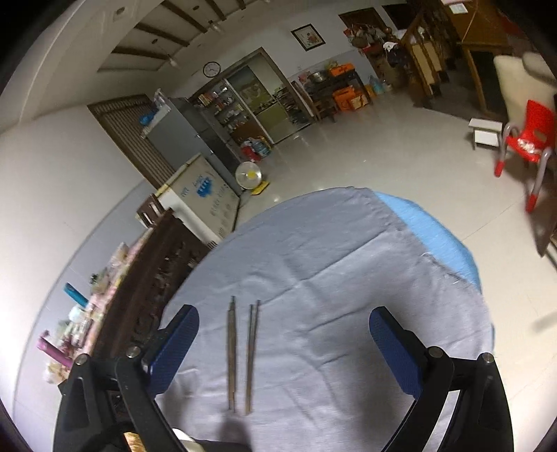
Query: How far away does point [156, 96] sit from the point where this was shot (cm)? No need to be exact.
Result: I'd say 206 centimetres.
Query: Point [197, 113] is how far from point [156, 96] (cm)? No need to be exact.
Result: Estimated: 79 centimetres.
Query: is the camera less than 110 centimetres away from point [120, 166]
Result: No
